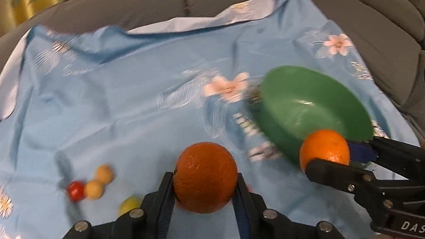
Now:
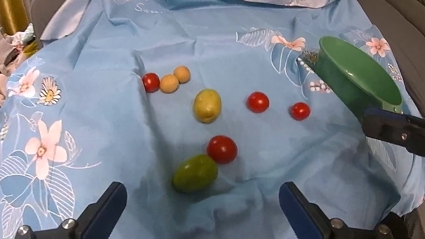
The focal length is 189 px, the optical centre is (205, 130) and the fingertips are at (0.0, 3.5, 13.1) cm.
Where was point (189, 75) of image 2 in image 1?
[112, 174]
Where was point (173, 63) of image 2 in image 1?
[96, 156]
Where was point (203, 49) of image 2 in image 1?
[124, 130]
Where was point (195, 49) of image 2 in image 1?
[117, 131]
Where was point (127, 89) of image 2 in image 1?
[58, 204]
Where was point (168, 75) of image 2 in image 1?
[91, 181]
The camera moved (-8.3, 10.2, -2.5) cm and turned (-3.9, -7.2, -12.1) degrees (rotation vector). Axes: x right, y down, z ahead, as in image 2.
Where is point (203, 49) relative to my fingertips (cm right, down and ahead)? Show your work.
In image 1: (124, 130)
Lens distortion: too large to triangulate
Depth by eye: about 31.7 cm
Right of the camera: about -0.5 cm
Down from the camera: about -14.6 cm
Offset = (right, down, depth) - fingertips = (-0.5, -14.6, 31.7) - (0.0, 3.5, 13.1) = (-0.5, -18.1, 18.6) cm
If I closed now, would that point be between the fingertips? no
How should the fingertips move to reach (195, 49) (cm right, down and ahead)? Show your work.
In image 1: (117, 131)
Lens distortion: too large to triangulate
Depth by eye: about 31.2 cm
Right of the camera: about -1.8 cm
Down from the camera: about -14.4 cm
Offset = (right, down, depth) - fingertips = (-1.8, -14.4, 31.2) - (0.0, 3.5, 13.1) = (-1.8, -17.9, 18.1) cm
If I closed now, would that point be between the fingertips? no
